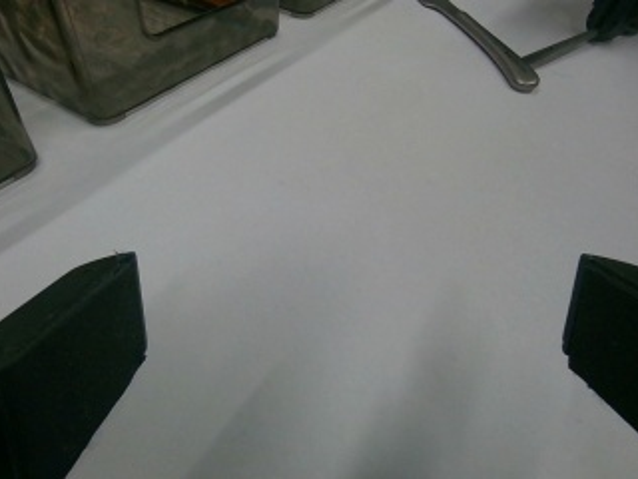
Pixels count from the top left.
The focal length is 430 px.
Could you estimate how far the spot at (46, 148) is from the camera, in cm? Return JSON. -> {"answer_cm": 19.3}
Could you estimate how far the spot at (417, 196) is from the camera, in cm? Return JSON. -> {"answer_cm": 19.7}
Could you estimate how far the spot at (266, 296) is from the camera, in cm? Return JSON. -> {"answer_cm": 15.4}
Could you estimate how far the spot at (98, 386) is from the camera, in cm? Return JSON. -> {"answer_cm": 7.1}
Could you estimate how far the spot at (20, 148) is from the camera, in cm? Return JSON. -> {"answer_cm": 17.4}
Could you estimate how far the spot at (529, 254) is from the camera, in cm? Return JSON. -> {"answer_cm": 18.1}
